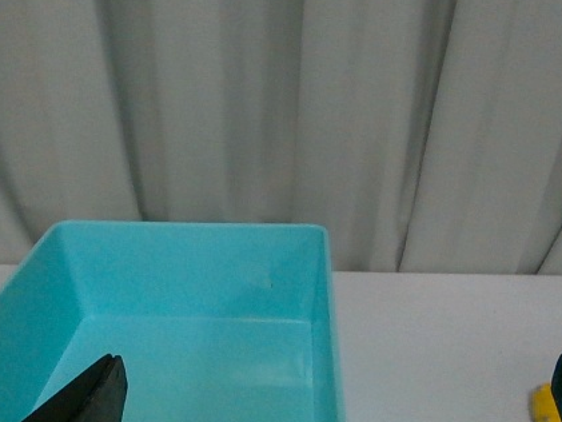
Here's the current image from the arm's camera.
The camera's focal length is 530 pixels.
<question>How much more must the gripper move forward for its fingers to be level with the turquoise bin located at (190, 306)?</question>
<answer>12.9 inches</answer>
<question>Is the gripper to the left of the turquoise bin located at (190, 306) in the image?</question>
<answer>no</answer>
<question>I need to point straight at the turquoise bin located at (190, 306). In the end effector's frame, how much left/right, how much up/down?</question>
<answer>left: 3.7 inches and down: 9.0 inches</answer>
